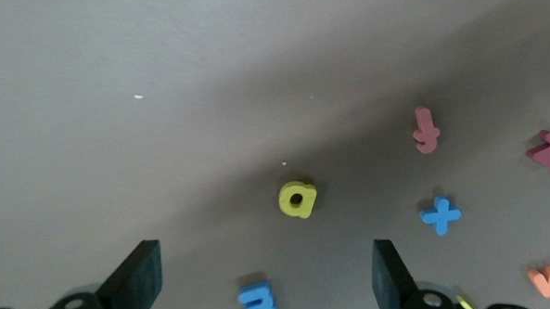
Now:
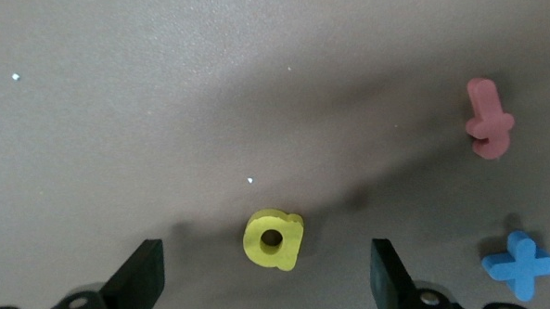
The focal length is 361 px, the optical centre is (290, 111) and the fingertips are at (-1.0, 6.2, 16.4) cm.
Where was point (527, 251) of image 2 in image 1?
[444, 206]
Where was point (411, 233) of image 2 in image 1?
[379, 196]
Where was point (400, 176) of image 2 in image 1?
[374, 162]
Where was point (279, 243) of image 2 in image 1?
[300, 201]
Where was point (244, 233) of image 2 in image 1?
[279, 196]
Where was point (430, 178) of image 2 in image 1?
[391, 163]
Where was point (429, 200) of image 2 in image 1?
[390, 177]
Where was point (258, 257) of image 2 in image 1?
[287, 210]
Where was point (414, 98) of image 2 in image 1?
[383, 116]
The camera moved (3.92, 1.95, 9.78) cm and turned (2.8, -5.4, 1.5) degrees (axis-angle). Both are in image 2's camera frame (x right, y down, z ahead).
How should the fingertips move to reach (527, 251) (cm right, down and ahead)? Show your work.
Same point in image 1: (444, 206)
Lens distortion: small
With the camera's turn undone = (444, 206) rotated by (-2.8, 5.4, -1.5) degrees = (492, 225)
Shift in x = 492 - 527 = -35 px
Pixels from centre = 492 - 290 = 202 px
Depth = (focal length * move right - pixels from centre * move ahead) / shift = (361 * 3.92 - 202 * 9.78) / (-35) = (1415.12 - 1975.56) / (-35) = -560.44 / (-35) = 16.0 cm
Right of the camera = (x - centre x) * depth / focal length = (527 - 290) * 16.0 / 361 = 10.5 cm
Down from the camera = (y - centre y) * depth / focal length = (251 - 111) * 16.0 / 361 = 6.2 cm
Offset = (right, down, depth) - fingertips = (10.5, 6.2, 16.0) - (-1.0, 6.2, 16.4) = (11.5, 0.0, -0.4) cm
Is that point where the fingertips would close? no
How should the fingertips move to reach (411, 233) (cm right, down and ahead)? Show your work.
Same point in image 1: (379, 196)
Lens distortion: small, but the parallax is too slight for a reliable depth
Depth ≈ 16.2 cm
Right of the camera = (x - centre x) * depth / focal length = (411 - 290) * 16.2 / 361 = 5.4 cm
Down from the camera = (y - centre y) * depth / focal length = (233 - 111) * 16.2 / 361 = 5.5 cm
Offset = (right, down, depth) - fingertips = (5.4, 5.5, 16.2) - (-1.0, 6.2, 16.4) = (6.4, -0.7, -0.2) cm
Is that point where the fingertips would close? no
